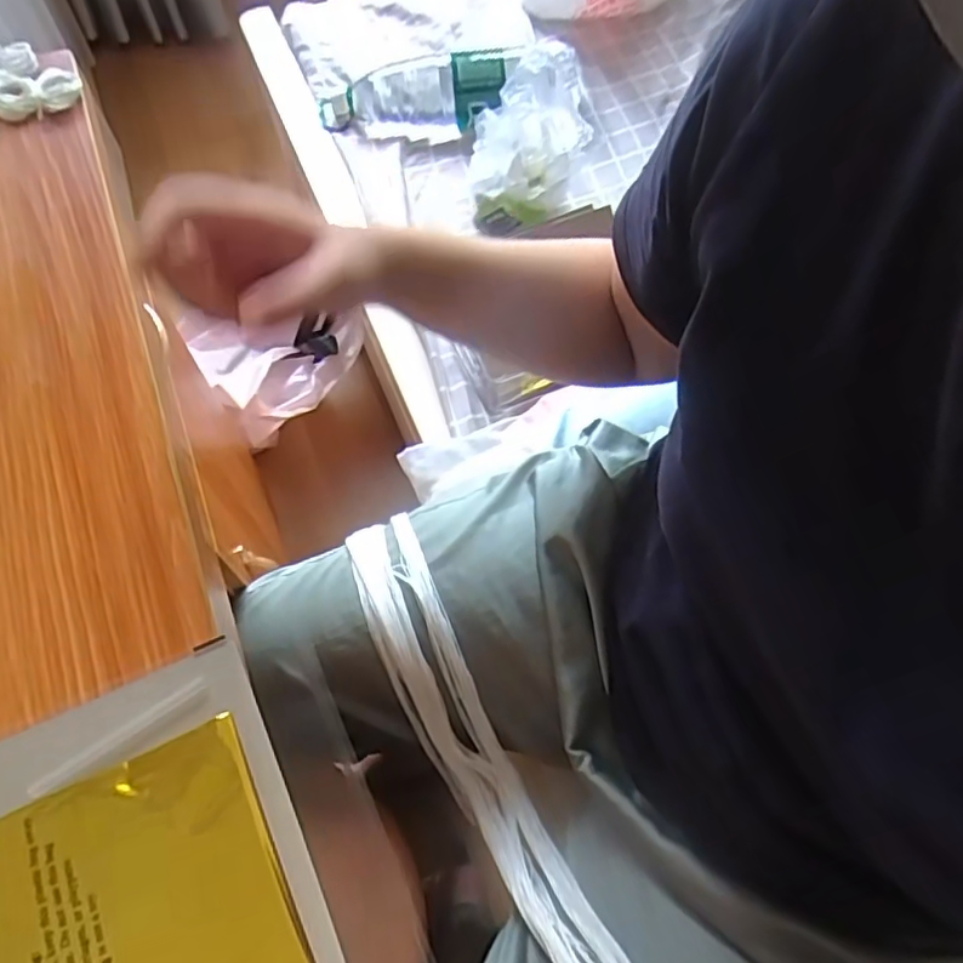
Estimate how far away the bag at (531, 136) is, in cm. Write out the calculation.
Edges: (560, 42), (479, 230)
Real size: about 24.1 cm
Size in pixels = sqrt((560 - 479)^2 + (230 - 42)^2) = 205 px
Focal length: about 710 px
Distance = focal length * real size / size in pixels = 710 * 24.1 / 205 = 83.5 cm
